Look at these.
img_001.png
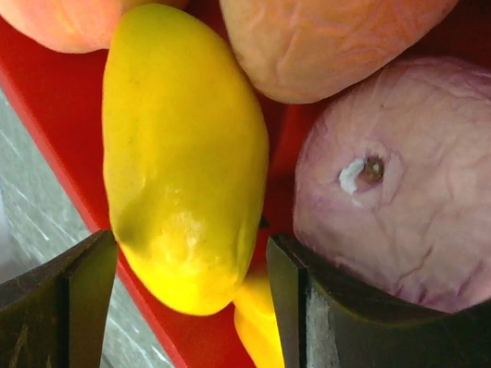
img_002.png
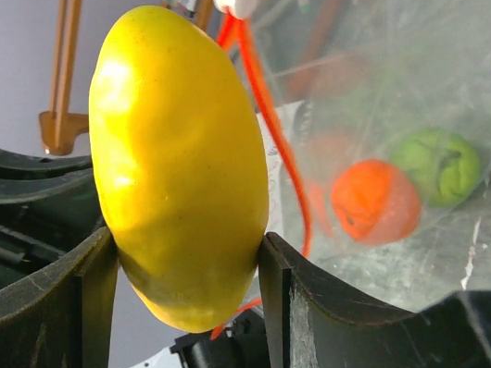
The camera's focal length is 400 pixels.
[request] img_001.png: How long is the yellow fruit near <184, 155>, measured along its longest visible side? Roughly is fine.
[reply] 10 cm
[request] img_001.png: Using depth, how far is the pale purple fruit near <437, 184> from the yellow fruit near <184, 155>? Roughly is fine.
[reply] 6 cm
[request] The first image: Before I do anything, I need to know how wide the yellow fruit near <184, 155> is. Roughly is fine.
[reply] 5 cm
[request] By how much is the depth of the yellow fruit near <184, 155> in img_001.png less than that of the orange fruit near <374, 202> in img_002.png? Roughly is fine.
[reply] 20 cm
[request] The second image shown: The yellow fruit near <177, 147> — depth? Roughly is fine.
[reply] 10 cm
